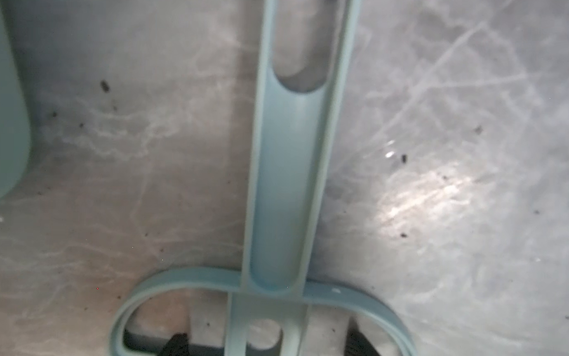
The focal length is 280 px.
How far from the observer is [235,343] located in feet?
0.299

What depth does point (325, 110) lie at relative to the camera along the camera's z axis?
2.70 inches

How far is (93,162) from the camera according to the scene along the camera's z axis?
3.01 inches

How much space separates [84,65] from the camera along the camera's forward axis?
0.225ft

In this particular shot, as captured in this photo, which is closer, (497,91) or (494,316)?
(497,91)

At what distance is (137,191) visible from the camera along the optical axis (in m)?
0.079

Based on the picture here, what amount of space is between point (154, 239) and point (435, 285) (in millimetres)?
87

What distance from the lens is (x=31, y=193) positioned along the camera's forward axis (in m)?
0.080

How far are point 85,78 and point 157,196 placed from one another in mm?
34

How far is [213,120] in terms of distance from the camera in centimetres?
7.2

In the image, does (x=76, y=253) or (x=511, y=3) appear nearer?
(x=511, y=3)

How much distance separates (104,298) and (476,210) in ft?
0.394

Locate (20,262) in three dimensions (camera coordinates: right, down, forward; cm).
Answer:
(-9.1, 2.7, 8.9)

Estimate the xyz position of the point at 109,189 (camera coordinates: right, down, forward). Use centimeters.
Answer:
(-5.2, 0.3, 7.9)

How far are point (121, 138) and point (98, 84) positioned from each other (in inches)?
0.53

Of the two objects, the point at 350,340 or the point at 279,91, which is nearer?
the point at 279,91

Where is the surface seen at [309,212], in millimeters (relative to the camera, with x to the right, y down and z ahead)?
(6, 9, 76)

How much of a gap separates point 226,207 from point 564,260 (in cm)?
9.6

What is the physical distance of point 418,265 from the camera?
0.084 metres

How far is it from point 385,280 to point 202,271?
57 mm

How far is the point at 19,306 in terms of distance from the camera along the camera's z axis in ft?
0.311
